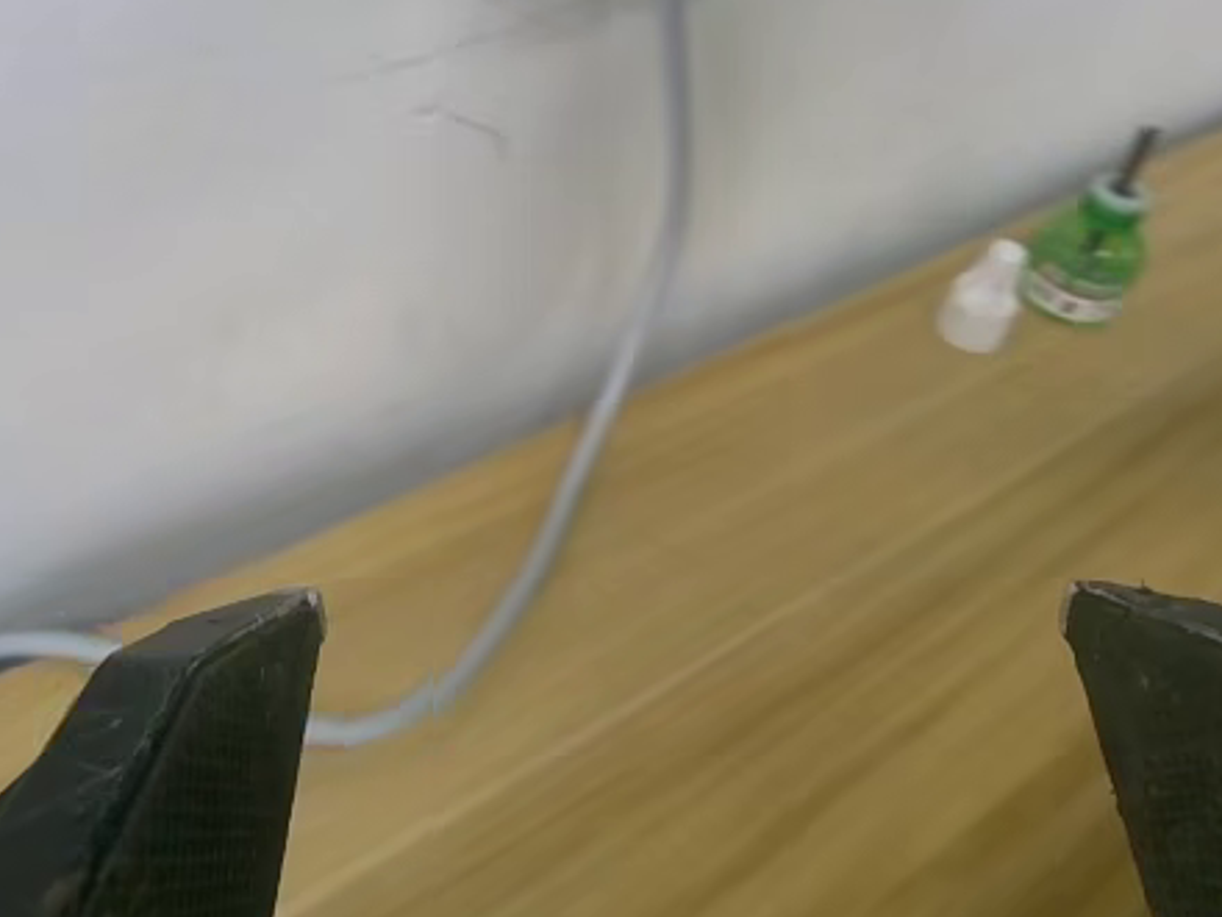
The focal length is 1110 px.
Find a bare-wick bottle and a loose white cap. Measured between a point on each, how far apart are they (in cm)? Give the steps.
Bare-wick bottle: pixel (1092, 257), depth ≈ 41.9 cm
Loose white cap: pixel (984, 295), depth ≈ 40.3 cm
Difference across the image ≈ 5.1 cm
Depth difference = 41.9 − 40.3 = 1.6 cm
Total distance = √(difference across the image² + depth difference²) = √(5.1² + 1.6²) = 5.3 cm
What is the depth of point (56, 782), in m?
0.066
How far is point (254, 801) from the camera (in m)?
0.083
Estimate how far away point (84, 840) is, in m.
0.061
